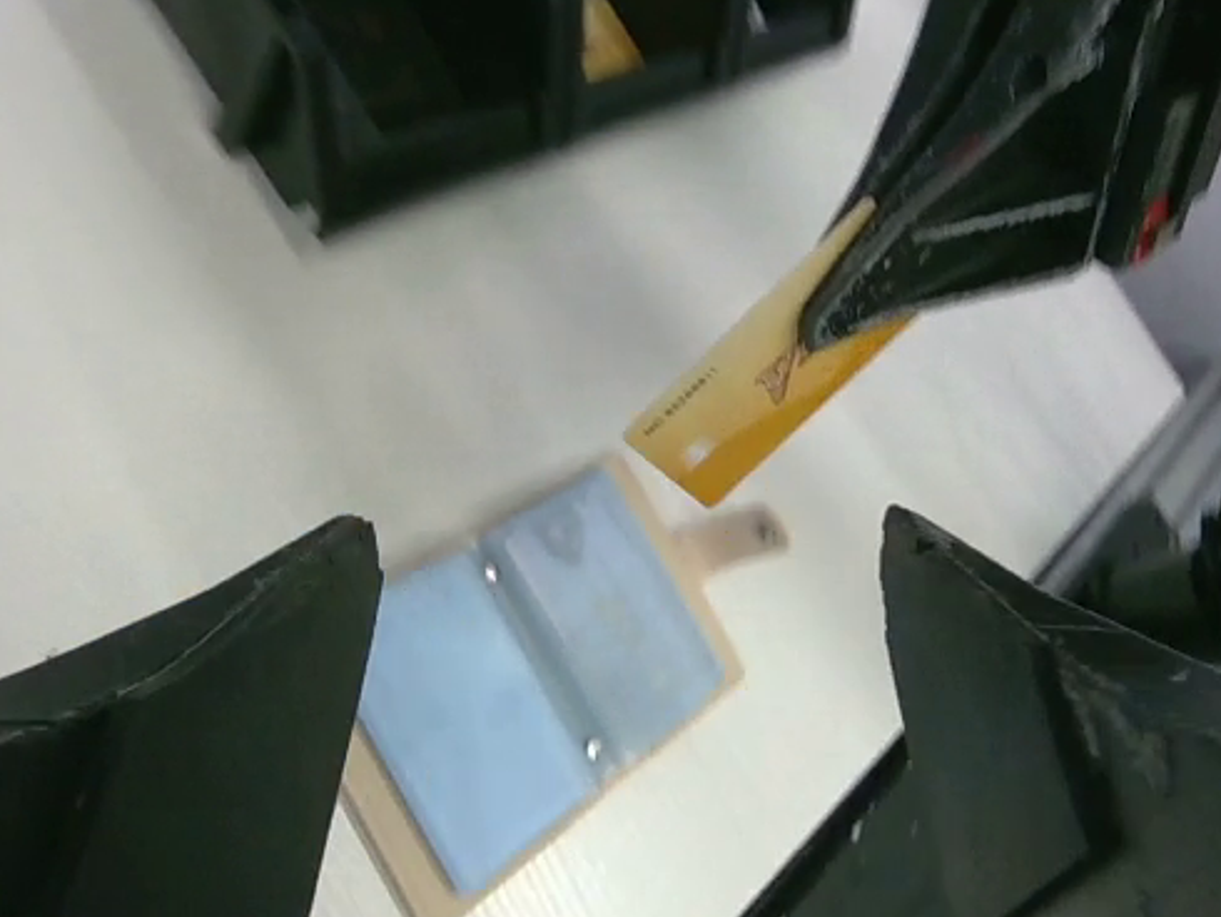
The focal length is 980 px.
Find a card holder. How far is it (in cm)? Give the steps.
Pixel: (541, 659)
Edges: (448, 549), (631, 766)
Apparent size = √((631 - 448)² + (766 - 549)²) = 284 px
Actual size ≈ 10.2 cm
Depth = focal length × actual size / apparent size = 980 × 10.2 / 284 = 35.2 cm
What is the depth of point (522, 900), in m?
0.31
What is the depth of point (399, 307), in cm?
37.3
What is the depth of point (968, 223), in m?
0.24
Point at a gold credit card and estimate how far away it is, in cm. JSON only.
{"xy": [746, 397], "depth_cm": 26.2}
